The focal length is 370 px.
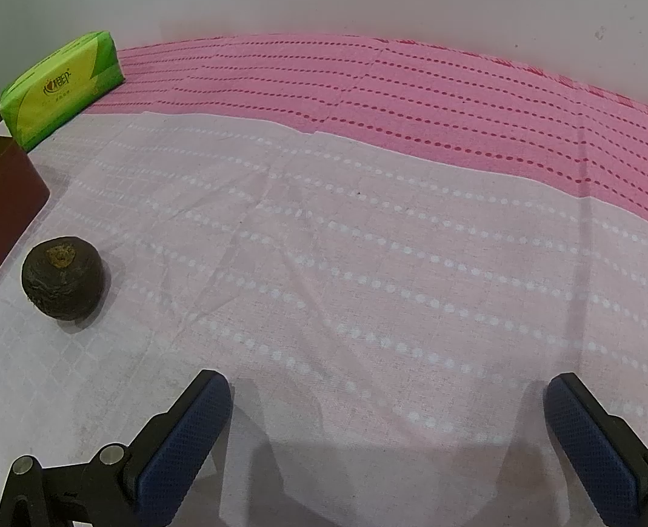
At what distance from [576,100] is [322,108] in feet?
0.577

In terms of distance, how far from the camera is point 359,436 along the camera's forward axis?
10.3 cm

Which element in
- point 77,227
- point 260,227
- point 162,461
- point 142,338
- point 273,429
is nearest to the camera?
point 162,461

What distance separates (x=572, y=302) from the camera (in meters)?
0.115

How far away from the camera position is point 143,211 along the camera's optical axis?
0.586 feet

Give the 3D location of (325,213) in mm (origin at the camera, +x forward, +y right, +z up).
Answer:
(159, 0, 21)

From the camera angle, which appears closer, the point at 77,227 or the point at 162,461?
the point at 162,461

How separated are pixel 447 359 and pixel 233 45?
0.334 m

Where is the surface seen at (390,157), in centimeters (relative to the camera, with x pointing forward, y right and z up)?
(17.7, 3.1, 5.2)

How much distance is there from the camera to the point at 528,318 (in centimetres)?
11.6

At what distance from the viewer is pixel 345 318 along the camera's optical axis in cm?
12.8

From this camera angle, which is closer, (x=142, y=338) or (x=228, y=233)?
(x=142, y=338)

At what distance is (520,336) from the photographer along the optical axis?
0.113m

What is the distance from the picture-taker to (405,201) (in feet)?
0.517

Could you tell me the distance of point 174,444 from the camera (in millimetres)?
77

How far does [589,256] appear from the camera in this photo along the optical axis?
0.125m

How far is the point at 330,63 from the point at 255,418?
0.795 ft

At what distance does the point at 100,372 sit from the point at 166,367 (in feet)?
0.109

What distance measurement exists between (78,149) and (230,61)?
14.8 centimetres

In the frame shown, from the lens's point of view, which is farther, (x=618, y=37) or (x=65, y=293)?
(x=618, y=37)

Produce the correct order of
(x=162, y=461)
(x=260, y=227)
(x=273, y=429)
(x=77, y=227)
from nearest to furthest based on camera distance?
(x=162, y=461), (x=273, y=429), (x=260, y=227), (x=77, y=227)

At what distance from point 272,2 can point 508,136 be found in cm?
25.9

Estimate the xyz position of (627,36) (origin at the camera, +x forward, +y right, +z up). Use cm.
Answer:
(16.7, 21.2, 17.3)
